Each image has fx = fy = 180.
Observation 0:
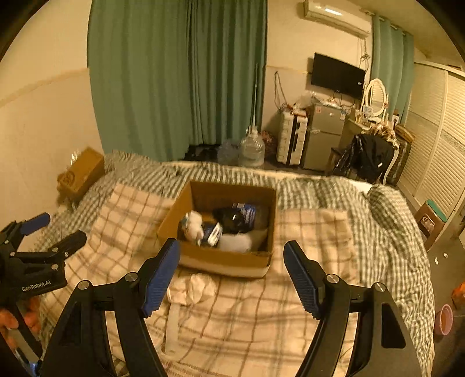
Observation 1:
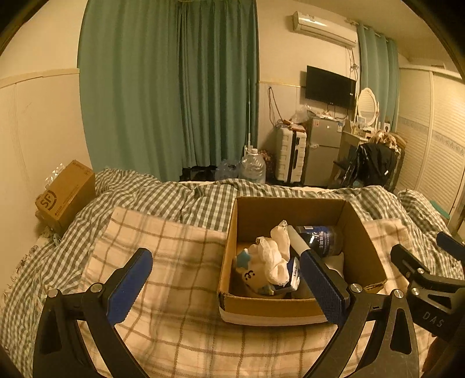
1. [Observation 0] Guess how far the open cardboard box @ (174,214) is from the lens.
381 millimeters
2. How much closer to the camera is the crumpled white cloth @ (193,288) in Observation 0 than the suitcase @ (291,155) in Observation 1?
1400 millimeters
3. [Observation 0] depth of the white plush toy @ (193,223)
381 millimeters
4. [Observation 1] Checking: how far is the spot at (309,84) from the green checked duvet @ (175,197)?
2051 millimeters
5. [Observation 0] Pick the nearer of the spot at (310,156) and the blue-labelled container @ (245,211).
the blue-labelled container @ (245,211)
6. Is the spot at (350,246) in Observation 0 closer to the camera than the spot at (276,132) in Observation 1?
yes
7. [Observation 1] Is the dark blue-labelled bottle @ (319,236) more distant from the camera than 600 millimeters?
no
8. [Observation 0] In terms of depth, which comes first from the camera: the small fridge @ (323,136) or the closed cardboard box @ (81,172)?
the closed cardboard box
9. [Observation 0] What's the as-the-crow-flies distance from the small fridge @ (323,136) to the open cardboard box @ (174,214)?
1893 millimeters
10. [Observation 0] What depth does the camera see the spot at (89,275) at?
303 millimeters
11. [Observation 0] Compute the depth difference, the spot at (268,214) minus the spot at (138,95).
-590 millimeters
